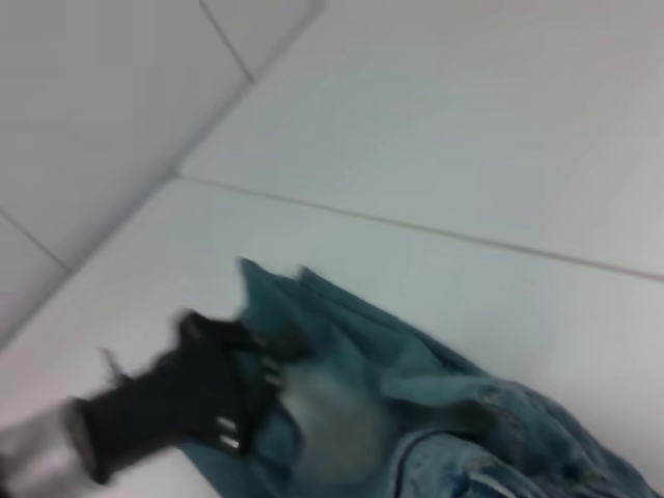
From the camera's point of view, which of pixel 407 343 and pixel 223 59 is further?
pixel 223 59

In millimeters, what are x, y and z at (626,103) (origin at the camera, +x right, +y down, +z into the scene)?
(246, -126, 544)

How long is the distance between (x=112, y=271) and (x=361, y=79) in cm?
39.6

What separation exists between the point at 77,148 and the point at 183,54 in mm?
196

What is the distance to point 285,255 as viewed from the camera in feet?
2.10

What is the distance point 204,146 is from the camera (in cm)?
90.6

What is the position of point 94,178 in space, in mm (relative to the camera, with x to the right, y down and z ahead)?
(-324, -95, 841)

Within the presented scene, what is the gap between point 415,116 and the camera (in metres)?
0.69

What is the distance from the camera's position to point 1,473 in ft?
1.17

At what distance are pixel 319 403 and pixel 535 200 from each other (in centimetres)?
24.2

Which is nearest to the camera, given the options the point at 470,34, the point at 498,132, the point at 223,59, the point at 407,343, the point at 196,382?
the point at 196,382

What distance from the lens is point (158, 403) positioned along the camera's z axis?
37.5cm

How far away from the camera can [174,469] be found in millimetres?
522

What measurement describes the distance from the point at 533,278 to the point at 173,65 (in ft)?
2.02

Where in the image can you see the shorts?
(435, 426)

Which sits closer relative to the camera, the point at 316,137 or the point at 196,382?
the point at 196,382

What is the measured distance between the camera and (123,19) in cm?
80.8

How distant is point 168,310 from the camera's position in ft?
2.22
